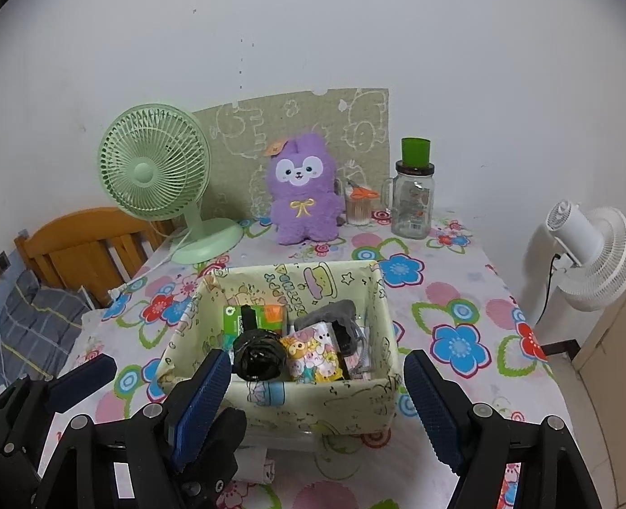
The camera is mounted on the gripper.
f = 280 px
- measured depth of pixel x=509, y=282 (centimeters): 69.8
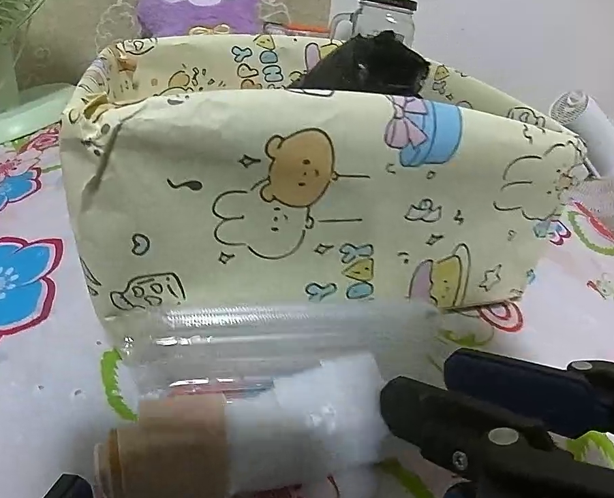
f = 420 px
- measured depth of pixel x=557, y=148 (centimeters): 14.2
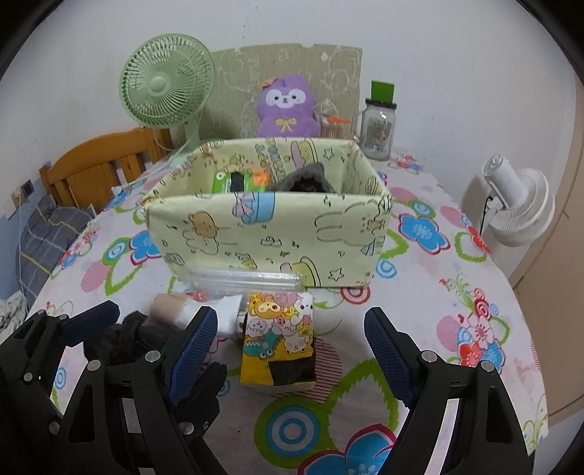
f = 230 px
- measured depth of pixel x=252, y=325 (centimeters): 15.7
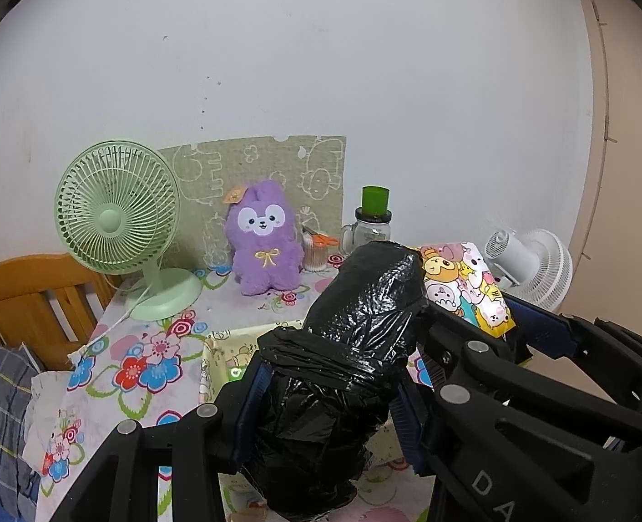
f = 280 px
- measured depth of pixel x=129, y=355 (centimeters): 35.7
